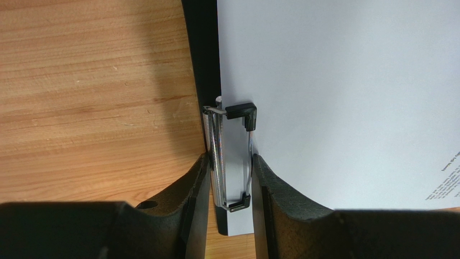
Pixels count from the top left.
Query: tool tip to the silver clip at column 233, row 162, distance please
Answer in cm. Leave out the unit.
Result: 0.4
